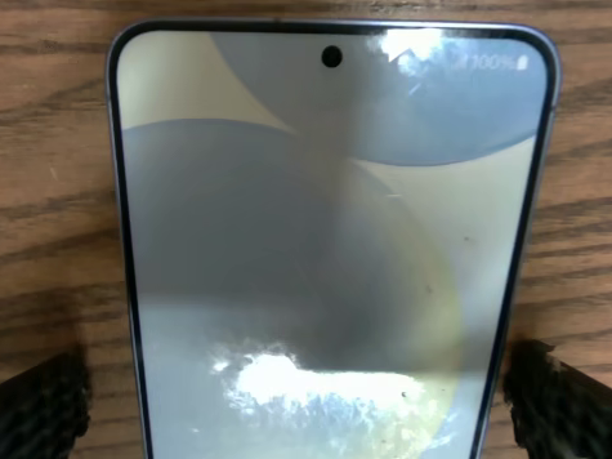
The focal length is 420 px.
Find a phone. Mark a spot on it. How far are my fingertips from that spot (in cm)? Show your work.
Where the fingertips would meet: pixel (281, 376), depth: about 9.5 cm
Phone: pixel (329, 143), depth: about 7.3 cm
Ahead = object depth - fingertip depth = 7.3 - 9.5 = -2.2 cm
Right of the fingertips: about 0.9 cm
Down from the fingertips: about -4.8 cm
Distance = sqrt(ahead^2 + right^2 + down^2) = sqrt((-2.2)^2 + 0.9^2 + (-4.8)^2) = 5.4 cm
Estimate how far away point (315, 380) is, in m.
0.088
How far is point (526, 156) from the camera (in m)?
0.073
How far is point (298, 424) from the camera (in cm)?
9.1
